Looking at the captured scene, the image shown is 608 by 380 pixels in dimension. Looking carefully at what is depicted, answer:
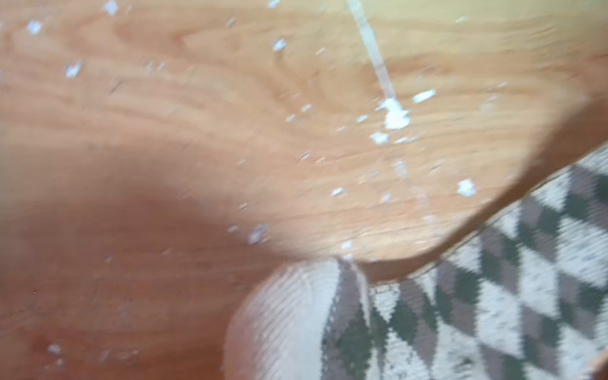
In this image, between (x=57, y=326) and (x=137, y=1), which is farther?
(x=137, y=1)

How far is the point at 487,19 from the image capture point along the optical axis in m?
0.27

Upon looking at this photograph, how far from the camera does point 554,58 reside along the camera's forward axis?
28.1 cm

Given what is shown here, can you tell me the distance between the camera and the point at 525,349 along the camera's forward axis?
0.20m

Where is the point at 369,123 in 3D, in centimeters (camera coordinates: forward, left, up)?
(21.3, -2.7, 2.5)

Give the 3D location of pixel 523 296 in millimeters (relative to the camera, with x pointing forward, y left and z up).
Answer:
(211, -91, -42)

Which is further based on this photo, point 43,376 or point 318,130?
point 318,130

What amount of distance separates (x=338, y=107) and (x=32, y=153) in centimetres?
11.5

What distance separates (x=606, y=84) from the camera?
0.962ft

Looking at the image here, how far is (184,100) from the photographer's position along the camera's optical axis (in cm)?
18.0

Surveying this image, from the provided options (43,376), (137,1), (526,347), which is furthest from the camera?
(526,347)

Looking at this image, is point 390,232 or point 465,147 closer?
point 390,232

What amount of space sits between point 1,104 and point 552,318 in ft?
0.73

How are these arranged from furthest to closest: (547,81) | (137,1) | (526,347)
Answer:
(547,81)
(526,347)
(137,1)

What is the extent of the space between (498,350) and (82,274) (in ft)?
0.52

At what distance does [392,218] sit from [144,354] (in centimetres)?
10.7

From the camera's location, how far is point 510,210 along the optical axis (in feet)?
0.74

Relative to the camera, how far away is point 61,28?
0.17m

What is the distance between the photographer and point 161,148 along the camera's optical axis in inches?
6.70

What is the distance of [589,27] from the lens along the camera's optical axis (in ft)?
1.00

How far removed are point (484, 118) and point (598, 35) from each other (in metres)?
0.12

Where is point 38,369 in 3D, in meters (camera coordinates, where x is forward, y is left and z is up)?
(0.135, 0.076, -0.048)

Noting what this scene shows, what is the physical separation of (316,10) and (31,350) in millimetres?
164
